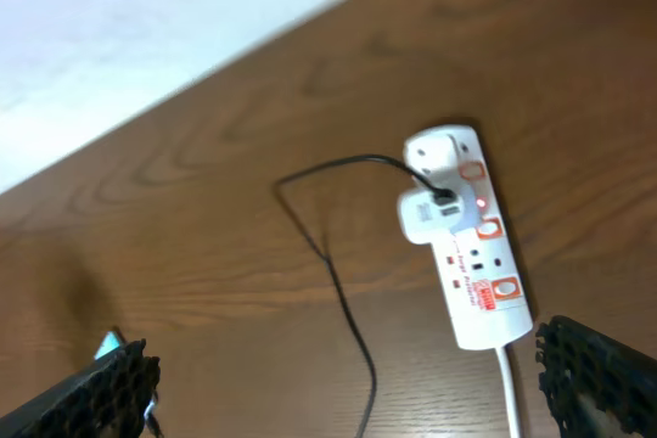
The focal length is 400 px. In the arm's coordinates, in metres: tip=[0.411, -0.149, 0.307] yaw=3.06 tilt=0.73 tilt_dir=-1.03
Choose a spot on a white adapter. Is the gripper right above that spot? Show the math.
White adapter: at (459, 225)
Spot straight below the gripper: (483, 299)
Error right in the picture: about -0.013 m
Error up in the picture: about 0.063 m
Picture right, in the arm's axes = (cos(yaw), sin(yaw)) = (cos(3.06), sin(3.06)) = (-0.997, 0.082)
Picture up, in the arm's axes = (-sin(yaw), cos(yaw)) = (-0.082, -0.997)
Move = error right * picture right + error up * picture up = -0.013 * (-0.997, 0.082) + 0.063 * (-0.082, -0.997) = (0.008, -0.064) m
Target = tip + move = (0.411, -0.149) + (0.008, -0.064) = (0.419, -0.213) m
Distance to move = sqrt(0.008^2 + (-0.064)^2) = 0.064 m
Lined up (within 0.02 m)? 0.064 >= 0.02, so no
